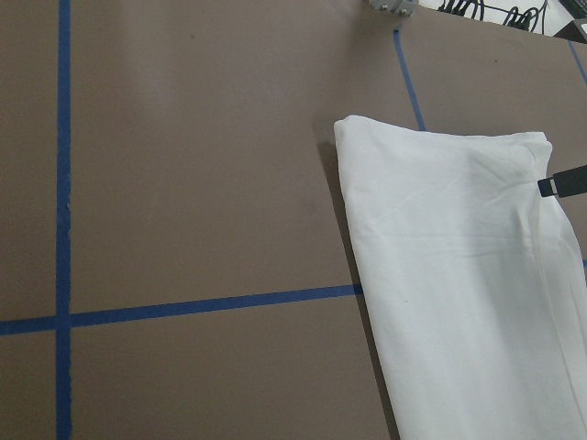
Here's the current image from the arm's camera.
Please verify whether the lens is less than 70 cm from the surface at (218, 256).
Yes.
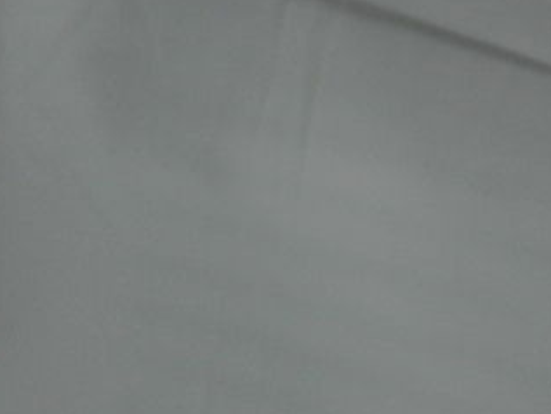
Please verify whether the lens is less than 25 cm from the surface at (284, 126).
No.
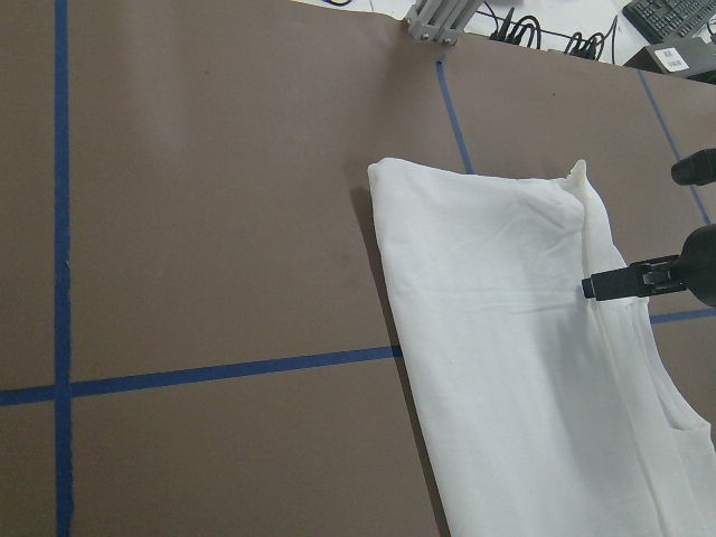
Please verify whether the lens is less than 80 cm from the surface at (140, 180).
Yes.
